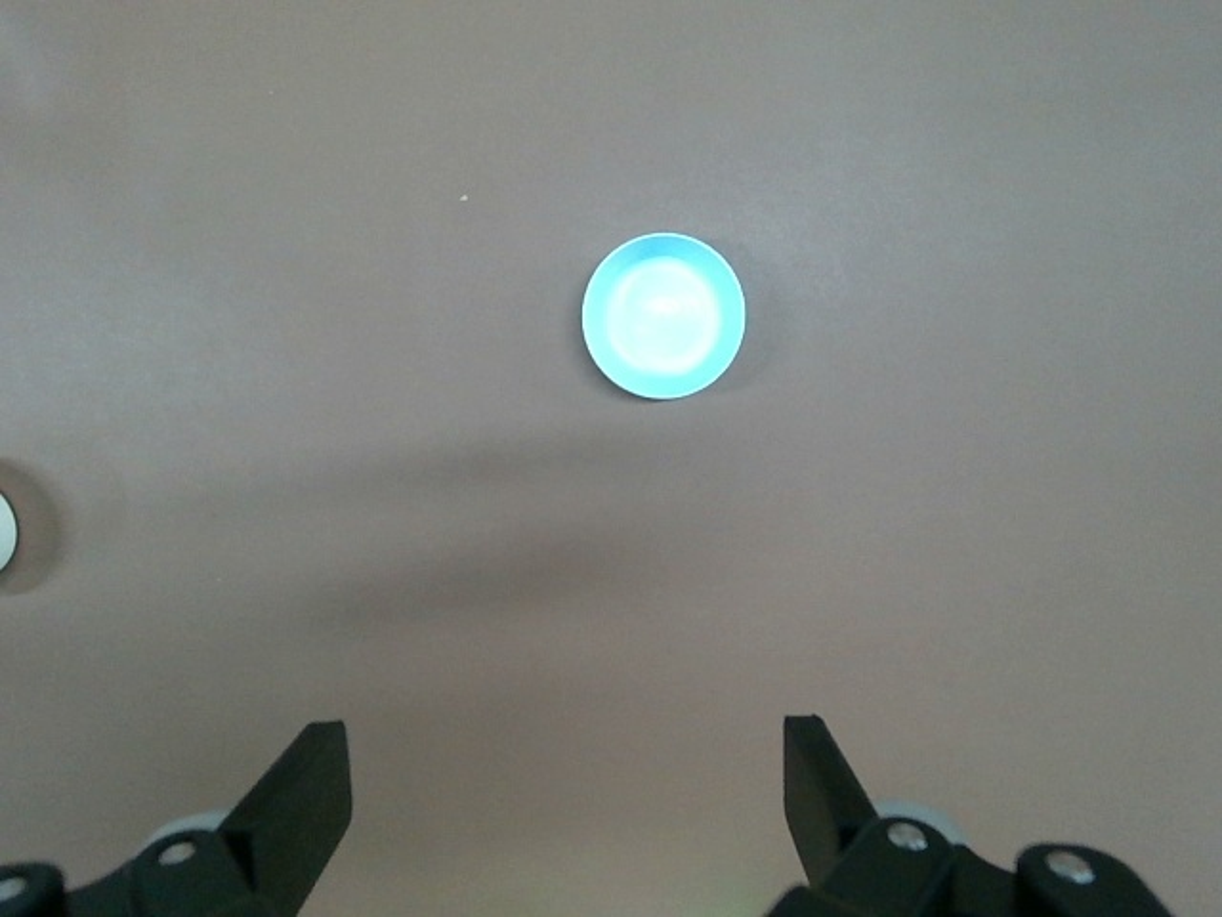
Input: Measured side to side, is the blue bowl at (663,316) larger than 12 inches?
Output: no
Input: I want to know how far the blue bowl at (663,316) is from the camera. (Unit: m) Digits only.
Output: 0.584
